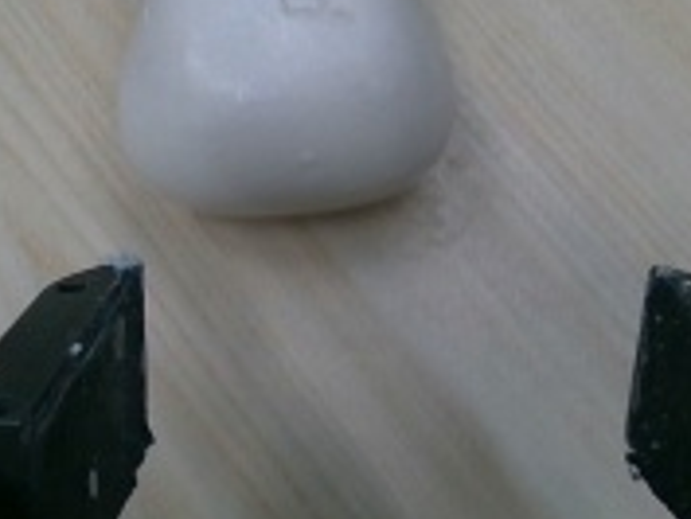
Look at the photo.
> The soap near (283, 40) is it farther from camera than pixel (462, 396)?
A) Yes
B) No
B
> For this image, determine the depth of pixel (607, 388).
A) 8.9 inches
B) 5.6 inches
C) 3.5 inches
B
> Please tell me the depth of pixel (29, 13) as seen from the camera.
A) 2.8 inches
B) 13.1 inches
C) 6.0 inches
C
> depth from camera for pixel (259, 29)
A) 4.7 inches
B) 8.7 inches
A
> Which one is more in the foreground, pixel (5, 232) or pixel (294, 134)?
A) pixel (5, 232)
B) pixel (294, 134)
B
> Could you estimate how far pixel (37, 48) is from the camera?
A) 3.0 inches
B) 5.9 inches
B
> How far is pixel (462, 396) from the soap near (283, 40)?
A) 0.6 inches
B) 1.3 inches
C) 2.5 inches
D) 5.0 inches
C
